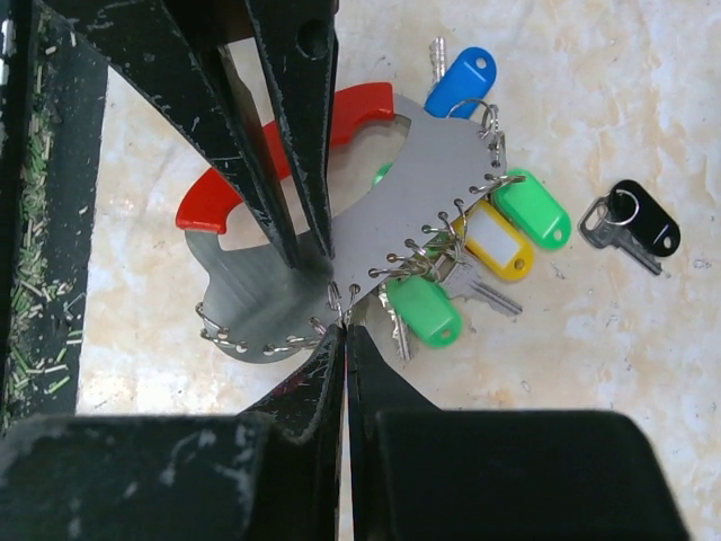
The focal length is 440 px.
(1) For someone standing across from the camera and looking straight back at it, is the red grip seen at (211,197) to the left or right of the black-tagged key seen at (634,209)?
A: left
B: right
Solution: B
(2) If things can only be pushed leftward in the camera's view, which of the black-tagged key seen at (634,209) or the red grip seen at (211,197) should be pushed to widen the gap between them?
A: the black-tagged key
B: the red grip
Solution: B
